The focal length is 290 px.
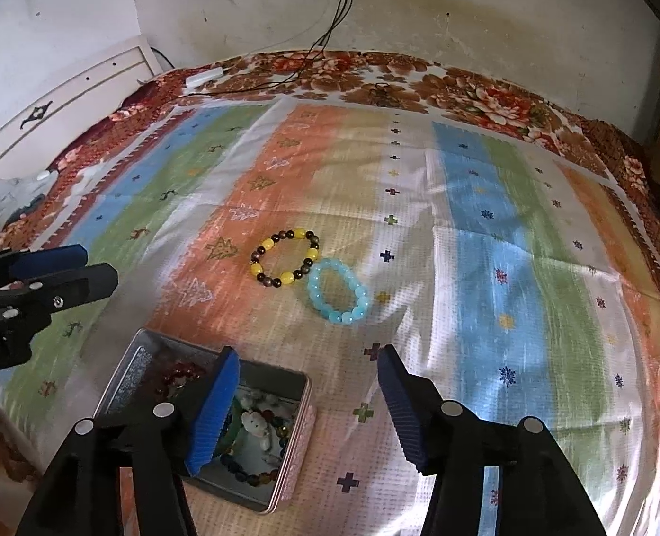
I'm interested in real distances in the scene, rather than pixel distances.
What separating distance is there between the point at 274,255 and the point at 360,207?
0.418 ft

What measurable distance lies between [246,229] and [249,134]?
28.9 centimetres

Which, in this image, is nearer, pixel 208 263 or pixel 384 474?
pixel 384 474

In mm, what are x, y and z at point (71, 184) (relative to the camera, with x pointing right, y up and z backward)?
(-614, 214, -472)

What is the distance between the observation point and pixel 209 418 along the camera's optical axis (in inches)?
2.84

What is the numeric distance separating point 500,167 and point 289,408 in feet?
1.787

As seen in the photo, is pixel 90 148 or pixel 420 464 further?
pixel 90 148

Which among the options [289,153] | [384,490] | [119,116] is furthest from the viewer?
[119,116]

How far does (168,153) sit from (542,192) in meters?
0.742

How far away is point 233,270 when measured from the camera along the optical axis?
0.308m

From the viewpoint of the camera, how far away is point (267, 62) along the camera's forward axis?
824 mm

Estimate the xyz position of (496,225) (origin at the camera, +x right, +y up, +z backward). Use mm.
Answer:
(231, 61, -353)

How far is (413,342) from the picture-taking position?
0.249 metres

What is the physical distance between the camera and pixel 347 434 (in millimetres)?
193

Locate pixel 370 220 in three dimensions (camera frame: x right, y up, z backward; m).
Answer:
(0.050, 0.059, -0.353)

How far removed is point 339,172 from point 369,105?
0.339 m

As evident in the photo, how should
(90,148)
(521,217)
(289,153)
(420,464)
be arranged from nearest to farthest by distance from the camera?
(420,464) → (521,217) → (289,153) → (90,148)

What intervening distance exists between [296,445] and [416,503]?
11.1 centimetres

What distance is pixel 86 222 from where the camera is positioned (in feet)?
1.224

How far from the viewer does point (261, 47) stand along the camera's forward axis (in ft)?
2.732

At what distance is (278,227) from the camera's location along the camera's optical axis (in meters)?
0.353

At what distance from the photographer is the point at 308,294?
0.288 metres
